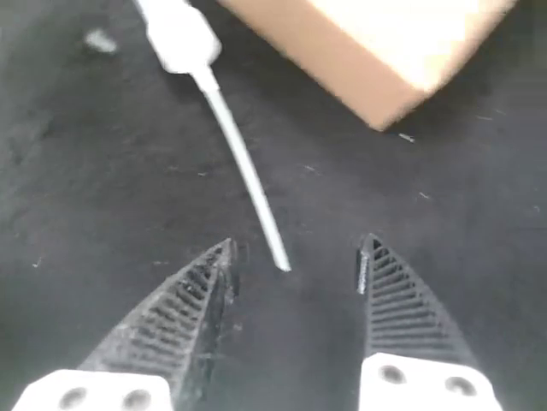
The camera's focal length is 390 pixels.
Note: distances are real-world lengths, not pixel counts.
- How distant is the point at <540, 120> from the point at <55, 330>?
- 24.7 cm
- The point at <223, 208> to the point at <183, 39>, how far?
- 7.6 cm
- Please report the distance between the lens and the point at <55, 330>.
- 17.2 cm
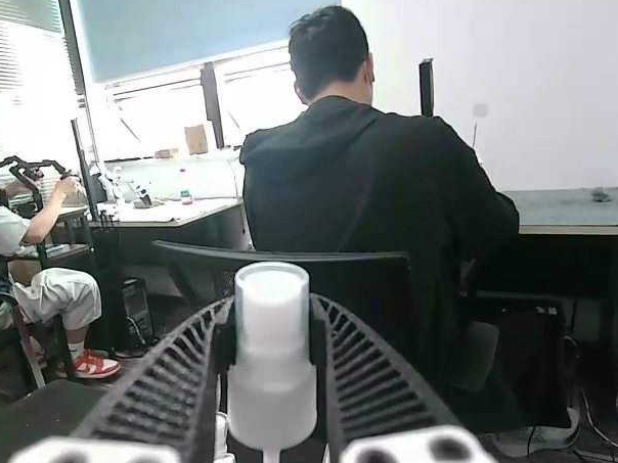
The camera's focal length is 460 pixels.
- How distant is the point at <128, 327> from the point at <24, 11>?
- 195.3 cm
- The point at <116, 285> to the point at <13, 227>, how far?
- 71.3 cm
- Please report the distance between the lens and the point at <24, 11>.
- 266.4 cm
